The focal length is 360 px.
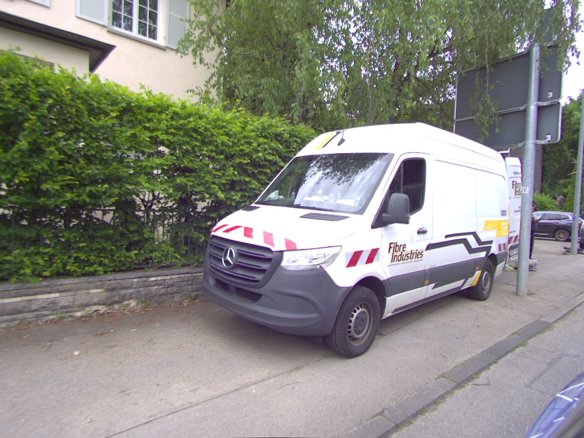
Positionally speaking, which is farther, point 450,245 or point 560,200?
point 560,200

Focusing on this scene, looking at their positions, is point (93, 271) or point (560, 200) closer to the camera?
point (93, 271)

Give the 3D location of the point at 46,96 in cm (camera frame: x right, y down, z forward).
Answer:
(-250, -120, 359)

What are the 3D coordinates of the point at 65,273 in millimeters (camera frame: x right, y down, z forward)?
(-2707, 623, 4234)

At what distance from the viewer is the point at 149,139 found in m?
4.43

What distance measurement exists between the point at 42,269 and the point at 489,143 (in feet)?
22.2

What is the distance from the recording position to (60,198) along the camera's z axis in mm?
3717

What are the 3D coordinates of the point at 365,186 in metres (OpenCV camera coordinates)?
(0.73, -0.31, 3.63)

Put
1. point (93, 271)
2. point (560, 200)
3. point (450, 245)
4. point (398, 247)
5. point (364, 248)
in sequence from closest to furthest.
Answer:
point (364, 248) → point (398, 247) → point (93, 271) → point (450, 245) → point (560, 200)

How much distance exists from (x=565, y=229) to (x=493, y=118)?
730 inches

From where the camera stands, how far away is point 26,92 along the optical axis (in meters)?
3.50

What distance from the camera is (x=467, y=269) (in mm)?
5417

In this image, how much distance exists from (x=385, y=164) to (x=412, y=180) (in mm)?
1169

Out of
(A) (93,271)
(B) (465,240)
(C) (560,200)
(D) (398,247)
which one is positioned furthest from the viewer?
(C) (560,200)

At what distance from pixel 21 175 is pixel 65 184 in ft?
1.71

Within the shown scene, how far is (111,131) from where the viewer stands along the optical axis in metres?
4.05

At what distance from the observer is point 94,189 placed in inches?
155

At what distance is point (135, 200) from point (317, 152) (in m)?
2.69

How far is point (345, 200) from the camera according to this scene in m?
4.12

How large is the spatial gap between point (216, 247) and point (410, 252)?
86.4 inches

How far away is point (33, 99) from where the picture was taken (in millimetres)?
3523

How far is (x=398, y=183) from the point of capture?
13.6 feet

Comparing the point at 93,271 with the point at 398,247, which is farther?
the point at 93,271
